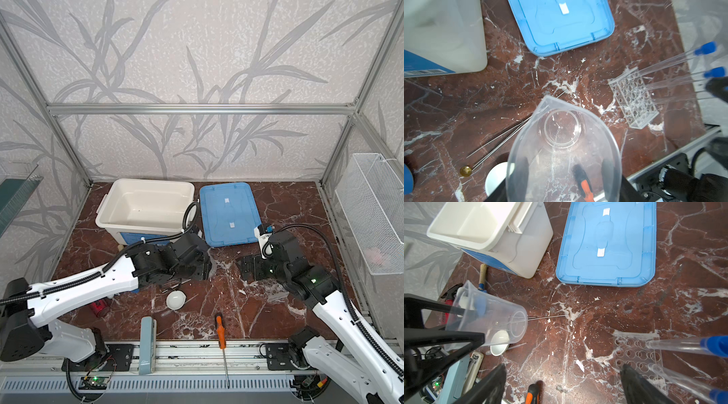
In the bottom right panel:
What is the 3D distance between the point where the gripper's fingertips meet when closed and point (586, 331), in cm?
20.0

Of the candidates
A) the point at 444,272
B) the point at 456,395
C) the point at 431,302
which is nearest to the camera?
the point at 431,302

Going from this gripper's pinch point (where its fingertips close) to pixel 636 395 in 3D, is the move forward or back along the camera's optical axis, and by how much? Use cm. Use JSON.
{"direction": "back", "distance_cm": 1.9}

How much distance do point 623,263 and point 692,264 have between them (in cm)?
13.8

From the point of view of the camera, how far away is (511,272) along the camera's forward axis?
0.38 metres

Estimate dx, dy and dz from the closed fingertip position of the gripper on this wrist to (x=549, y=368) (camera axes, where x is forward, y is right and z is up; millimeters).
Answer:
(193, -29, -103)

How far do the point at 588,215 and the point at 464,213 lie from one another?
43.9 cm

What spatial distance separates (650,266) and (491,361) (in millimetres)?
493

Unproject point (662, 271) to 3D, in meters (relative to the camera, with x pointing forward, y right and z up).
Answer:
(0.267, 0.235, 0.072)

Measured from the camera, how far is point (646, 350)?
235 millimetres

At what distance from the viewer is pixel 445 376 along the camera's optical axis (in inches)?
14.86

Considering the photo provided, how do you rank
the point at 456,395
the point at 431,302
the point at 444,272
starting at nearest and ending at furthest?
1. the point at 431,302
2. the point at 456,395
3. the point at 444,272

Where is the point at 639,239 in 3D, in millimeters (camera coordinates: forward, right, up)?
(299, 204, 157)

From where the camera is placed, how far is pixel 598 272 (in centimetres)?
31.1

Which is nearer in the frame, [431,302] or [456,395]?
[431,302]

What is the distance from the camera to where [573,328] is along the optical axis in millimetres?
297

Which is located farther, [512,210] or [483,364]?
[483,364]

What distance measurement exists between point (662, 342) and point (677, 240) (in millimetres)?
236

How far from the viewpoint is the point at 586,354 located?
270mm

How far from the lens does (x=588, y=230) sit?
36.0cm

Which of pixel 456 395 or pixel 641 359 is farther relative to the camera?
pixel 456 395

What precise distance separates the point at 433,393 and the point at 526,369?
0.37 m

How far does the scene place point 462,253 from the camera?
63.5 centimetres

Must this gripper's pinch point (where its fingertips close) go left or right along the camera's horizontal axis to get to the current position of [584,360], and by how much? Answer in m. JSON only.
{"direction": "right", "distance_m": 0.055}

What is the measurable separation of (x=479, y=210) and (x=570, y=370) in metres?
0.62

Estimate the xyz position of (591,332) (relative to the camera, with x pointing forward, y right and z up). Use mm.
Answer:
(279, 74, -65)

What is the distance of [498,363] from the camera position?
0.34m
